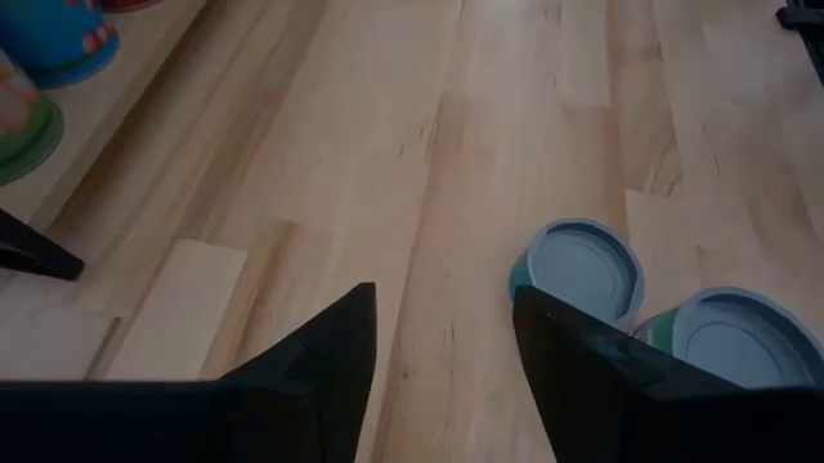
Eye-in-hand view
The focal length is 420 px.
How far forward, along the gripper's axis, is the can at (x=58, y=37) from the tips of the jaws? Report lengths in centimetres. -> About 13.8 cm
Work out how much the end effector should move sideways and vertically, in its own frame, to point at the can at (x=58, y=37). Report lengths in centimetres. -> 19.5 cm left, 7.9 cm up
